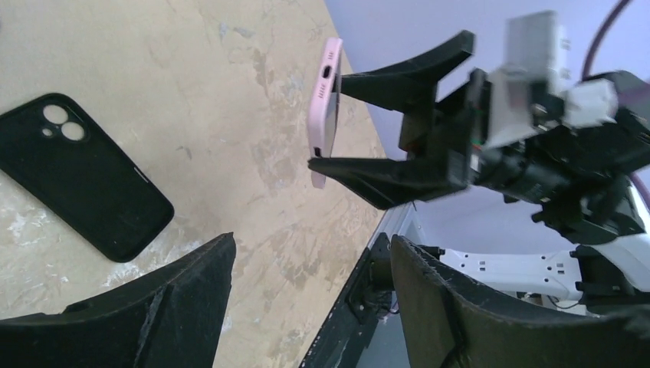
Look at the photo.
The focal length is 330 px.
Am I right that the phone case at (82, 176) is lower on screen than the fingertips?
no
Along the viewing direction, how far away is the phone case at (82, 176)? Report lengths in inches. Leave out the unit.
11.4
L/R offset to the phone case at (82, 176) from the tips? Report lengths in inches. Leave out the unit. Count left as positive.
8.3
